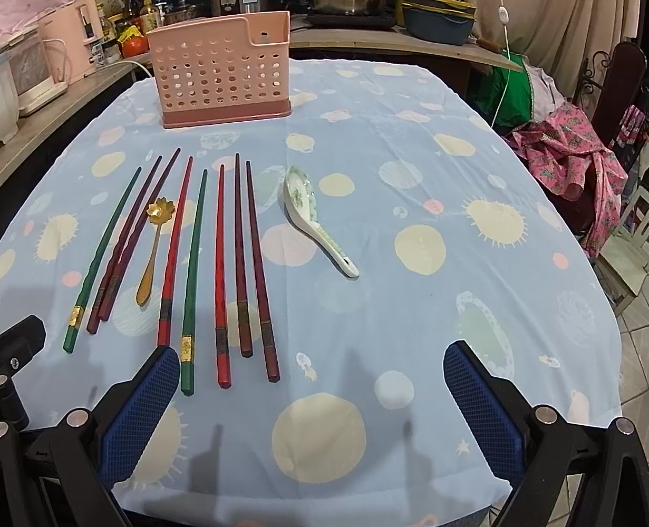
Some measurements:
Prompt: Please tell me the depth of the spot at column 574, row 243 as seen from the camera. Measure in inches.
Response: About 10.7 in.

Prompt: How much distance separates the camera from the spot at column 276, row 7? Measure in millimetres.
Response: About 894 mm.

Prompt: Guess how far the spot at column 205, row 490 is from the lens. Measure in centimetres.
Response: About 13.9 cm.

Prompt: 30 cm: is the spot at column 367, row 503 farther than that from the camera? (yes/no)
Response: No.

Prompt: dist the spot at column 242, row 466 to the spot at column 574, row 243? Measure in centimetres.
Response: About 35.9 cm.

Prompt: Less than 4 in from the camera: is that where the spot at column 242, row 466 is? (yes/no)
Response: No.

